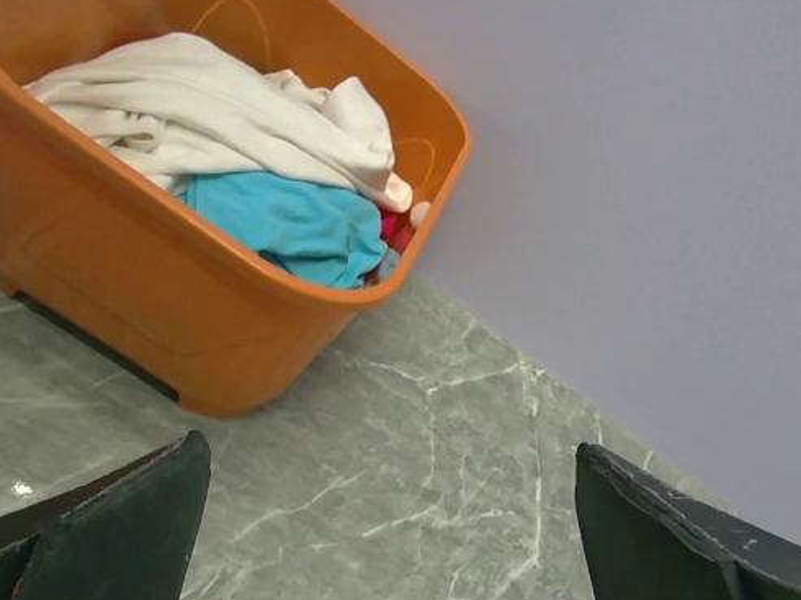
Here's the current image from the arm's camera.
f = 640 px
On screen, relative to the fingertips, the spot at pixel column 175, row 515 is lower.
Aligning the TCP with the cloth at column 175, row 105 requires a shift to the left.
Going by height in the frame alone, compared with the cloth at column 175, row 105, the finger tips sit lower.
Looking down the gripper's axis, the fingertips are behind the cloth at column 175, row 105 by 31.1 cm.
